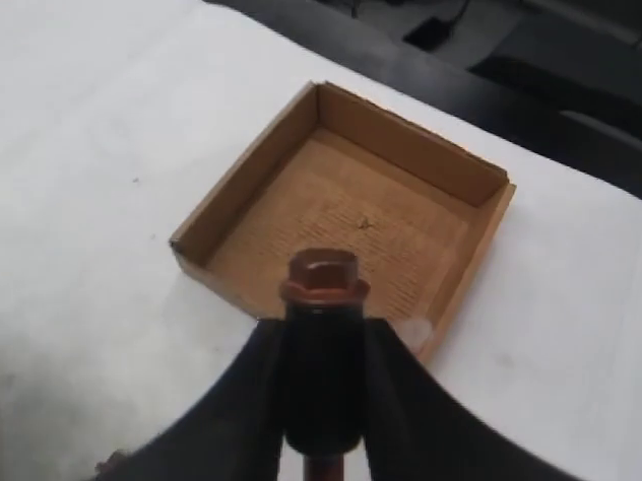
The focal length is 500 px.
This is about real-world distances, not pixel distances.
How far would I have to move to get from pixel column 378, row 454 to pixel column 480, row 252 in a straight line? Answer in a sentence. A string stretched from pixel column 378, row 454 to pixel column 480, row 252 would measure 21.4 cm.
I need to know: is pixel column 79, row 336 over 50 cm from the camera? no
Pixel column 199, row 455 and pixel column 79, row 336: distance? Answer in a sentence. Pixel column 199, row 455 and pixel column 79, row 336 sit about 25.4 cm from each other.
